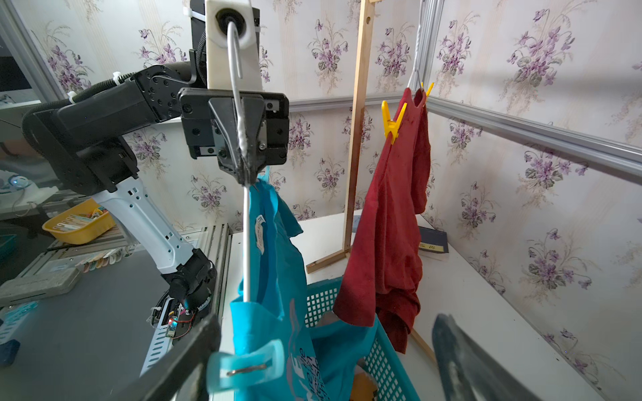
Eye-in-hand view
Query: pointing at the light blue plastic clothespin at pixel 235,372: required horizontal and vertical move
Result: 3.5 centimeters left; 0.8 centimeters down.
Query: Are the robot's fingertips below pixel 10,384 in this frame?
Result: No.
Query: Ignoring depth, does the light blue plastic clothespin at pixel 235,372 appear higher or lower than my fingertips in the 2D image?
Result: Lower.
